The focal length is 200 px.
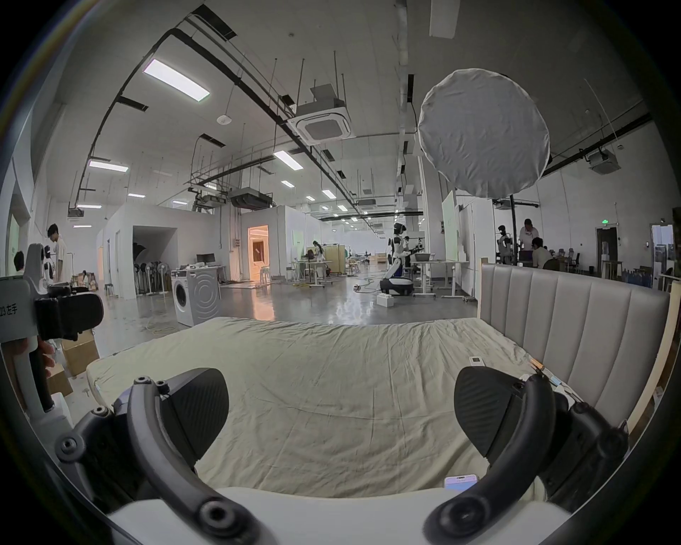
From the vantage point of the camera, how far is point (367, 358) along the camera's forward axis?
31.03 inches

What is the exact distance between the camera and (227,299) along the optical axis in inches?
176.89

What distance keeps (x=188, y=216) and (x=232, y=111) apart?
13.722ft

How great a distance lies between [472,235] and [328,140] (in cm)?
328.6

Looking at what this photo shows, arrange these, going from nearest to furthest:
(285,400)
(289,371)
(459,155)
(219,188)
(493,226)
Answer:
(285,400)
(289,371)
(459,155)
(493,226)
(219,188)

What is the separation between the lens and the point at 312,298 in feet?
14.63

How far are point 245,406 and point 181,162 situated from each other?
29.821 ft

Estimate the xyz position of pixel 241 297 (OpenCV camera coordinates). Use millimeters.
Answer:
(-2560, 640, 4785)

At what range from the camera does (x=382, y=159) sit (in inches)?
284.51

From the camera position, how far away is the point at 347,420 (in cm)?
44.2

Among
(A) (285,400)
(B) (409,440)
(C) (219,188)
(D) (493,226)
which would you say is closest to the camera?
(B) (409,440)

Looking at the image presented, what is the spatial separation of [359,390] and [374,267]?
6.74m

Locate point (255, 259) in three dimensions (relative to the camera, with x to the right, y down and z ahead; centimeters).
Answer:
(-347.1, -53.9, 776.9)

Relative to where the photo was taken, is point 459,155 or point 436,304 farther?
point 436,304

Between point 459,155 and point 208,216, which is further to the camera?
point 208,216

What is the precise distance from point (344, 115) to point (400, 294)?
11.701 ft

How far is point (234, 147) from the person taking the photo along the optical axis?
5.65 metres

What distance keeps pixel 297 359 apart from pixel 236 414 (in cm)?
38.0

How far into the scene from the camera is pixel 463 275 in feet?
12.49

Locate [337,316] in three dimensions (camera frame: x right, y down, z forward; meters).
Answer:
(-0.045, 0.666, 3.007)

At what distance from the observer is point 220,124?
14.190 ft

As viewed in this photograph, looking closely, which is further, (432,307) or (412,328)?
(432,307)

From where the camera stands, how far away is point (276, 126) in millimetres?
4822
